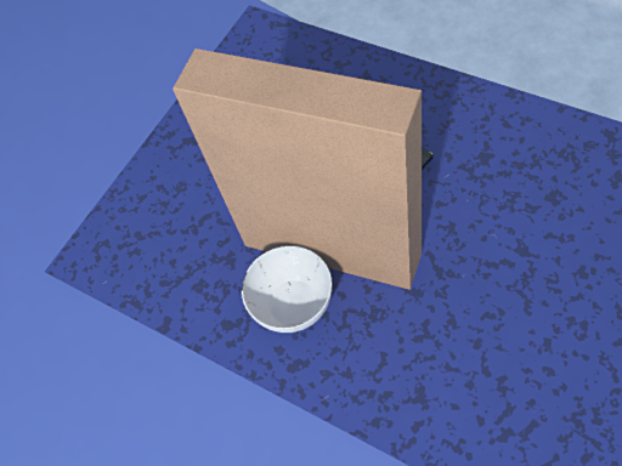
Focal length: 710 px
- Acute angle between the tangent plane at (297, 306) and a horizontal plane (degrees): 0
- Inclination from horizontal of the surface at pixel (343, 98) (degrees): 0
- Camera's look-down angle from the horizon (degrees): 60
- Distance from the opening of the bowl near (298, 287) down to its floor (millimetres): 36
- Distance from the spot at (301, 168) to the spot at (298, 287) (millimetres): 168
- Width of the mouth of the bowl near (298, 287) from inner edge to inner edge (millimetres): 78
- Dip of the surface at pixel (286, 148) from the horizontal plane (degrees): 90
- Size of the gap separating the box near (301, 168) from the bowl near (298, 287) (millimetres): 5
